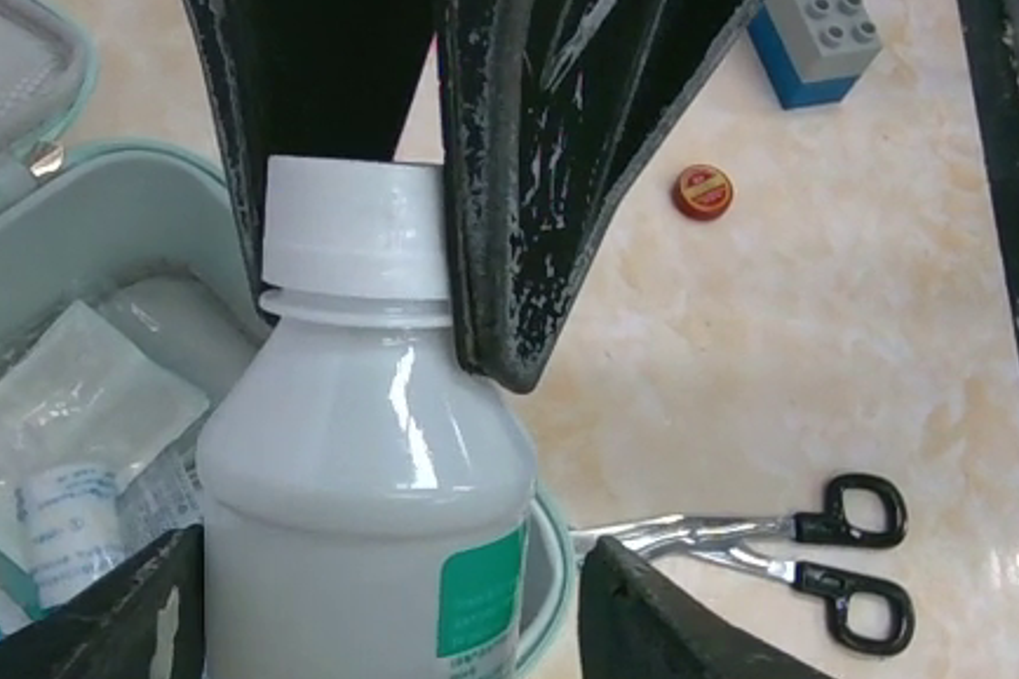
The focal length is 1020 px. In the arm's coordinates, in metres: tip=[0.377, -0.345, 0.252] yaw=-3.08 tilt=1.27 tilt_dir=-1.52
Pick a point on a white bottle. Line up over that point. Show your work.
White bottle: pixel (365, 454)
Going straight down, the gripper lands at: (385, 564)
Gap right in the image ≈ -0.004 m
Gap up in the image ≈ 0.003 m
Image right, in the arm's axes = (cos(yaw), sin(yaw)) = (cos(-3.08), sin(-3.08)) = (-0.998, -0.062)
Image up, in the arm's axes = (-sin(yaw), cos(yaw)) = (0.062, -0.998)
Move = gap right · image right + gap up · image up = -0.004 · (-0.998, -0.062) + 0.003 · (0.062, -0.998) = (0.004, -0.003) m
Goal = tip + move = (0.377, -0.345) + (0.004, -0.003) = (0.381, -0.348) m
Length of the move = √(0.004² + (-0.003)²) = 0.005 m
Lined up already (within 0.02 m)? 0.005 < 0.02, so yes
